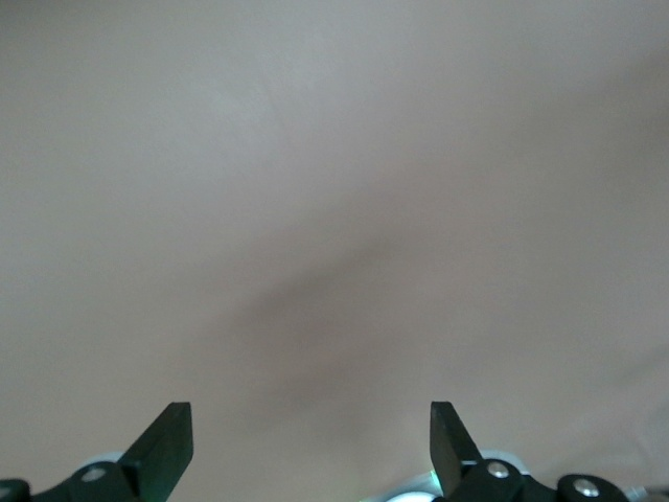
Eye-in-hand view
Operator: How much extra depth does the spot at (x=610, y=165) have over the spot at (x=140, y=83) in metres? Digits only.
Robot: 0.085
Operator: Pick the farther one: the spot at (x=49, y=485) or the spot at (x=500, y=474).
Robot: spot at (x=49, y=485)
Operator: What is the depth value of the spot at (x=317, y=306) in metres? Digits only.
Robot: 0.561
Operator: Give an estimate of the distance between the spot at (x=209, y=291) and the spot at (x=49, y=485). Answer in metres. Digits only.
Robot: 0.369
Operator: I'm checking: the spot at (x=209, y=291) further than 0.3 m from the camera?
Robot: yes
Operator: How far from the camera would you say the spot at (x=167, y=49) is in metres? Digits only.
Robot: 0.475
